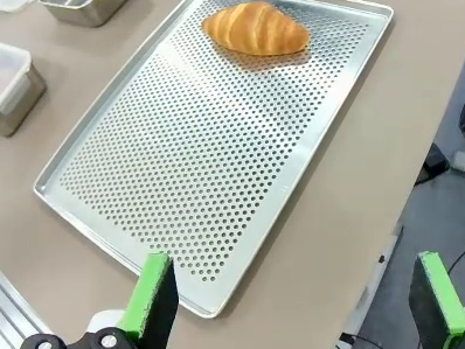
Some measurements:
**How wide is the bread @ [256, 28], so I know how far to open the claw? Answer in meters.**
0.067 m

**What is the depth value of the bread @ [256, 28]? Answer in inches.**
18.8 in

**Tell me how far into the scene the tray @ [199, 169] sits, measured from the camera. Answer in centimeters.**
43.6 cm

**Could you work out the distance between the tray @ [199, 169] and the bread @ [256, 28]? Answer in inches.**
6.9 in

